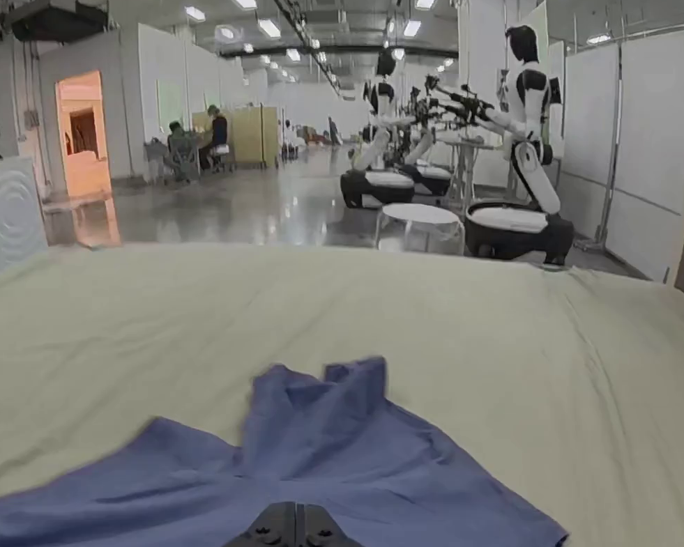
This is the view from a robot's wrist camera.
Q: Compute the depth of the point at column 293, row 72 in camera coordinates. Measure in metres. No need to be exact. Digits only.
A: 7.69
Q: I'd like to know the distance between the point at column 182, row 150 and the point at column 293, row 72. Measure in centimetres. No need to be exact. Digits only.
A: 308
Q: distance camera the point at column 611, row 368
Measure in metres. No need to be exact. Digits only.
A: 0.51
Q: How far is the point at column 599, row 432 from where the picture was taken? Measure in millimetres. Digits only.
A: 374
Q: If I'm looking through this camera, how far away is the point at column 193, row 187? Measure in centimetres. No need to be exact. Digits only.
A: 585
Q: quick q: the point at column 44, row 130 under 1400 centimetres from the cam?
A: yes
